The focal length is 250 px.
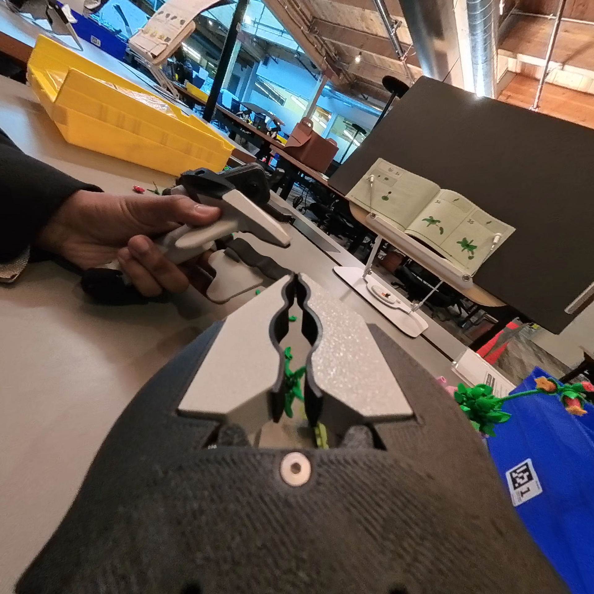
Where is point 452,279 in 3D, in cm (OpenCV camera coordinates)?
(25.9, -2.9, 41.5)

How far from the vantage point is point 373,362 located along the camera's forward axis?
79 mm

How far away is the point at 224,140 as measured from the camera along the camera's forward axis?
22.47 inches

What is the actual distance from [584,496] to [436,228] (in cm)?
36.2

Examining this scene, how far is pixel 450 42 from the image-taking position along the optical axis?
3.21 meters

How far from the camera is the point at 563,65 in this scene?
2.95 meters

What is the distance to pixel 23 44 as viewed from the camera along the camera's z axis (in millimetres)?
483

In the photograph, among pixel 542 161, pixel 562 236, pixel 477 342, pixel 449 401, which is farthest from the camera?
pixel 477 342

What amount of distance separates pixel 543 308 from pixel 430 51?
4557 mm

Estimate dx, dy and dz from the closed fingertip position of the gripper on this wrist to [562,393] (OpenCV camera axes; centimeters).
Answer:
(20.5, 8.9, 3.9)

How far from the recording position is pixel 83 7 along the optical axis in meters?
1.51

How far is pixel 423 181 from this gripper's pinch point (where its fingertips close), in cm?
43.5

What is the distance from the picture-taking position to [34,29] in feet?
2.29

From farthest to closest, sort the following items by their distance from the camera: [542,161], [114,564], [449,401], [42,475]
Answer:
[542,161]
[42,475]
[449,401]
[114,564]

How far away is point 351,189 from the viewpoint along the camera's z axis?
0.51 metres

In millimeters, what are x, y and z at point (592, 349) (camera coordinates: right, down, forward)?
(5299, 946, 4468)

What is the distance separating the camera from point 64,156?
0.35 metres

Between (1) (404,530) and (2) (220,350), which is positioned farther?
(2) (220,350)

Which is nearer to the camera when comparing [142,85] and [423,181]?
[423,181]

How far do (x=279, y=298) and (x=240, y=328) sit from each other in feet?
0.08

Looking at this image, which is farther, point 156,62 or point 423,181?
point 156,62

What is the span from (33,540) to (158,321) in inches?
5.37

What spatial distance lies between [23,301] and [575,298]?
24.29 inches

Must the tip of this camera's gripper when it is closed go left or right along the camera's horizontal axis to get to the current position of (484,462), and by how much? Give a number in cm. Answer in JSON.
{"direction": "right", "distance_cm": 4.1}

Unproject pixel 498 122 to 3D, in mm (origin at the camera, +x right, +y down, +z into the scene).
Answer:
(353, -306, 436)

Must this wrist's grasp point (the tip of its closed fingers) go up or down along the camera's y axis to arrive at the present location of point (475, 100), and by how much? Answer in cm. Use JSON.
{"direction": "up", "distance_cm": 34.7}

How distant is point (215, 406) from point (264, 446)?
13.2 cm
